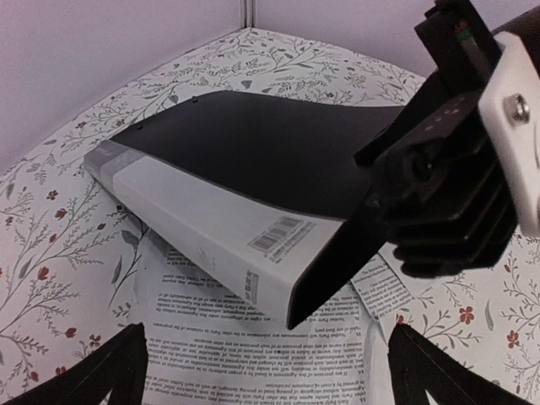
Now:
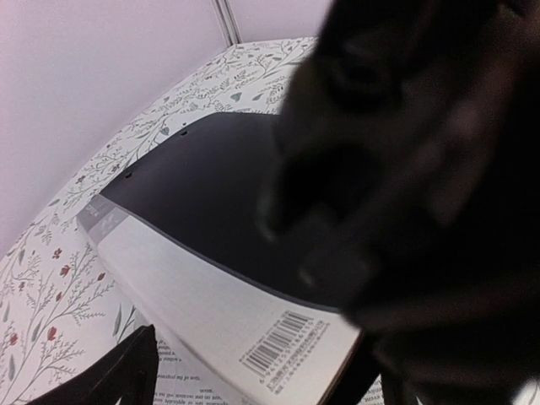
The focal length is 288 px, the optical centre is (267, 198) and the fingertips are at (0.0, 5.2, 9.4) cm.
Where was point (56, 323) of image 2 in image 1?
[49, 264]
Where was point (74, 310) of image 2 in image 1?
[70, 253]
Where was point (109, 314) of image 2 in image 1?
[108, 263]
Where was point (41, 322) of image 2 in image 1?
[31, 261]
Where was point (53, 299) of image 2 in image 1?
[46, 240]
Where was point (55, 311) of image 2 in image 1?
[48, 252]
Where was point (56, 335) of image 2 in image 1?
[48, 275]
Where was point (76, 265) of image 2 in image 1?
[74, 210]
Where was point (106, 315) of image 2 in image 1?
[105, 263]
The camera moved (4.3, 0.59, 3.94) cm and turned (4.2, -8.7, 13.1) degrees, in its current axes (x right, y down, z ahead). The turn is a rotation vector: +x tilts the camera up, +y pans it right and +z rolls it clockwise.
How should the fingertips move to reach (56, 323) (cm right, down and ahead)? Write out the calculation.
Same point in image 1: (49, 264)
Lens distortion: too large to triangulate
Depth ≈ 20.7 cm
Right of the camera ≈ -20.2 cm
Down from the camera ≈ 12.0 cm
From the fingertips = (right, down, depth) − fingertips = (-20.2, 12.0, 20.7) − (0.0, 5.2, 9.4) = (-20.2, 6.8, 11.3) cm
Between the fingers? no
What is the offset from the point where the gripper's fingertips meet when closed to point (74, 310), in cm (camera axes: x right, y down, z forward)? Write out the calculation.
Same point in image 1: (70, 253)
Lens distortion: too large to triangulate
Depth ≈ 21.4 cm
Right of the camera ≈ -18.0 cm
Down from the camera ≈ 10.4 cm
From the fingertips = (right, down, depth) − fingertips = (-18.0, 10.4, 21.4) − (0.0, 5.2, 9.4) = (-18.0, 5.2, 12.0) cm
Between the fingers? no
